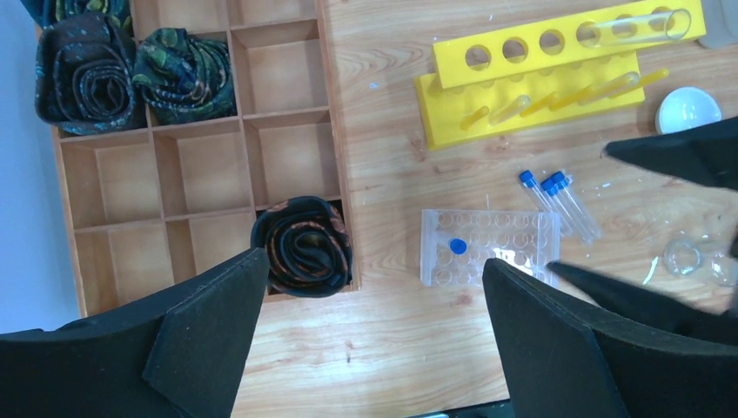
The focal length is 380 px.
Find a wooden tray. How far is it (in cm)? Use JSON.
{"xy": [170, 186], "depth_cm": 36.2}
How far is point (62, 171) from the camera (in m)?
0.341
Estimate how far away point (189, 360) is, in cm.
9.0
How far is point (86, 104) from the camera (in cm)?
35.1
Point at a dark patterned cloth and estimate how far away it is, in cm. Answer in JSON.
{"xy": [298, 230], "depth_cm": 32.8}
